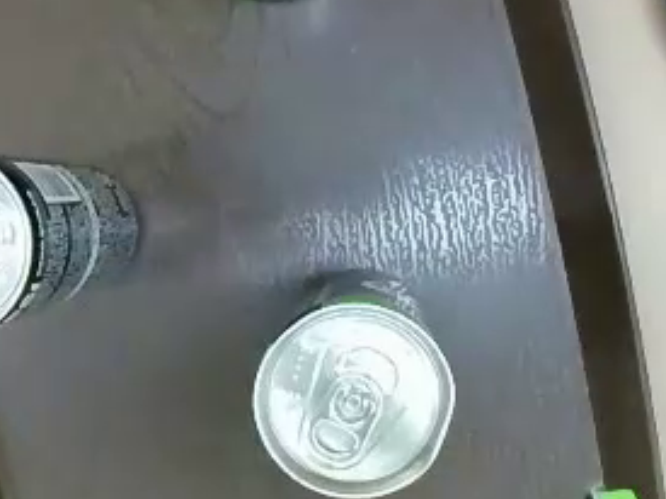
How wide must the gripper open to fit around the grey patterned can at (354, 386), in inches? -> about 2.0 in
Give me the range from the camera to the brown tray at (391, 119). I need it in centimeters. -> about 33.5 cm
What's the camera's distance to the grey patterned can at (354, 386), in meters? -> about 0.221 m
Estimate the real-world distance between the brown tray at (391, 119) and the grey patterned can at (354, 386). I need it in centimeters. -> about 14.5 cm
